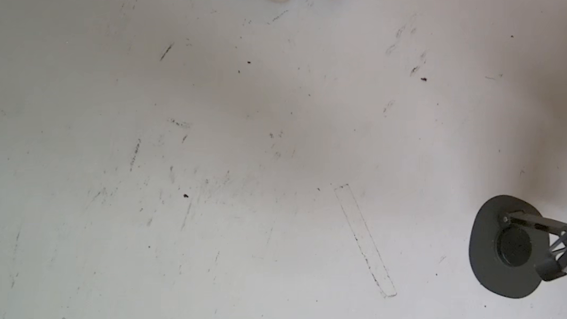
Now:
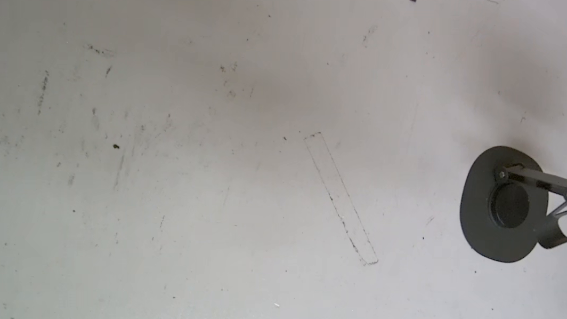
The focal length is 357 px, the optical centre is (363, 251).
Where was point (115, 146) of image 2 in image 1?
[185, 195]
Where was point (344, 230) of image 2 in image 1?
[367, 266]
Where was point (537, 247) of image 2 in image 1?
[541, 283]
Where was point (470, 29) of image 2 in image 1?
[472, 100]
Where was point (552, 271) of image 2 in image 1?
[558, 308]
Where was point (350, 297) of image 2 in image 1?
out of view
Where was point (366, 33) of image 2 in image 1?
[386, 106]
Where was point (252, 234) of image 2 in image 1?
[289, 269]
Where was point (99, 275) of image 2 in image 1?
[164, 300]
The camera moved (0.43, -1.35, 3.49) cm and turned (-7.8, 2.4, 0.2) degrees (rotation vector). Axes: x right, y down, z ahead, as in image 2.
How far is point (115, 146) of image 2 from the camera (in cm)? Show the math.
Match in image 1: (185, 195)
Lens distortion: small, but non-square pixels can throw off triangulation
Depth by eye ≈ 19.2 cm
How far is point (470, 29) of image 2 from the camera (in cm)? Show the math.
Match in image 1: (472, 100)
Lens distortion: small, but non-square pixels can throw off triangulation
Depth by eye ≈ 25.6 cm
